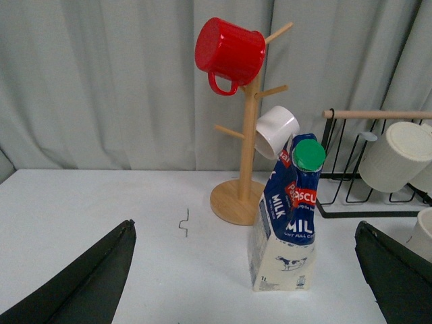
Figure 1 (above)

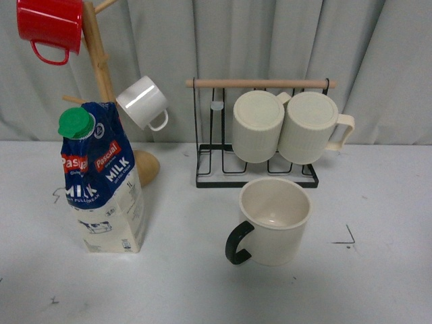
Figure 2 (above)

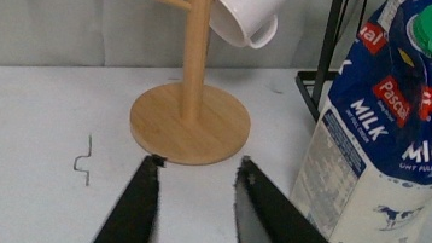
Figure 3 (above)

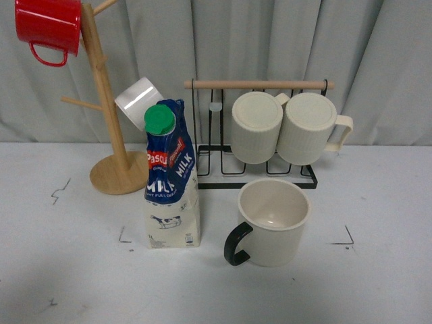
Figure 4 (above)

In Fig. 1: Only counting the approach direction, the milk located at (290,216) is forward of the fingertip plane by 13.8 centimeters.
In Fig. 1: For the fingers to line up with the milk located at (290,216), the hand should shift 6.8 centimeters to the right.
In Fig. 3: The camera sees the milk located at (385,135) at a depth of 31.8 centimeters.
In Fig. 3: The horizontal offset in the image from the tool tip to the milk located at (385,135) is 15.1 centimeters to the right.
